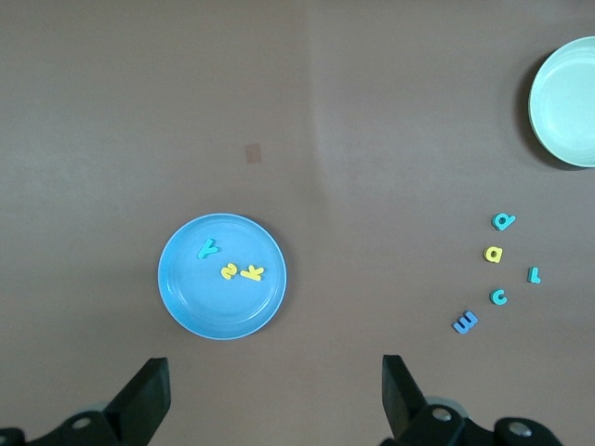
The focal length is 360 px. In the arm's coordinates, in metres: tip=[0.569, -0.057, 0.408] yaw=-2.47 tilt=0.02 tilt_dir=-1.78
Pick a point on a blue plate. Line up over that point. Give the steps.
Blue plate: at (218, 299)
Spot straight below the gripper: (290, 246)
Error right in the image ≈ -0.119 m
Error up in the image ≈ -0.083 m
Image right, in the arm's axes = (cos(yaw), sin(yaw)) = (cos(-2.47), sin(-2.47)) = (-0.783, -0.622)
Image up, in the arm's axes = (-sin(yaw), cos(yaw)) = (0.622, -0.783)
Move = error right × image right + error up × image up = -0.119 × (-0.783, -0.622) + (-0.083) × (0.622, -0.783) = (0.042, 0.139) m
Goal = tip + move = (0.569, -0.057) + (0.042, 0.139) = (0.611, 0.082) m
Distance to move = √(0.042² + 0.139²) = 0.145 m
Lined up before moving (within 0.02 m)? 0.145 ≥ 0.02, so no
